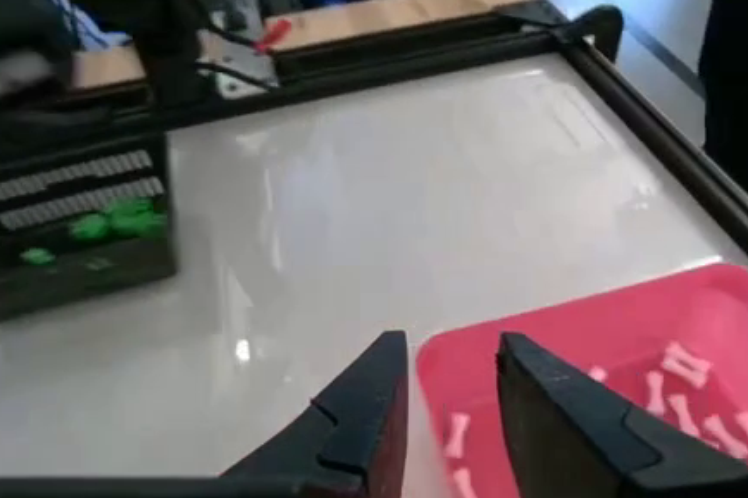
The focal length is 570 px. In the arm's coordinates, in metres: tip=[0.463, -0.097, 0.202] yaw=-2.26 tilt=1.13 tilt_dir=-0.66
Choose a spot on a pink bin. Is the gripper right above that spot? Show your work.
Pink bin: pixel (712, 309)
Spot straight below the gripper: below the picture
Gap right in the picture ≈ 0.145 m
Gap up in the picture ≈ 0.138 m
Picture right, in the arm's axes = (cos(yaw), sin(yaw)) = (cos(-2.26), sin(-2.26)) = (-0.636, -0.772)
Picture up, in the arm's axes = (-sin(yaw), cos(yaw)) = (0.772, -0.636)
Move = gap right × picture right + gap up × picture up = 0.145 × (-0.636, -0.772) + 0.138 × (0.772, -0.636) = (0.014, -0.200) m
Goal = tip + move = (0.463, -0.097) + (0.014, -0.200) = (0.477, -0.297) m
Distance to move = √(0.014² + (-0.200)²) = 0.200 m
Lined up (within 0.02 m)? 0.200 ≥ 0.02, so no
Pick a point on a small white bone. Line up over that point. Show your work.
Small white bone: pixel (716, 428)
Spot straight below the gripper: below the picture
Gap right in the picture ≈ 0.138 m
Gap up in the picture ≈ 0.084 m
Picture right, in the arm's axes = (cos(yaw), sin(yaw)) = (cos(-2.26), sin(-2.26)) = (-0.636, -0.772)
Picture up, in the arm's axes = (-sin(yaw), cos(yaw)) = (0.772, -0.636)
Move = gap right × picture right + gap up × picture up = 0.138 × (-0.636, -0.772) + 0.084 × (0.772, -0.636) = (-0.023, -0.160) m
Goal = tip + move = (0.463, -0.097) + (-0.023, -0.160) = (0.440, -0.257) m
Distance to move = √((-0.023)² + (-0.160)²) = 0.162 m
Already lined up (within 0.02 m)? 0.162 ≥ 0.02, so no
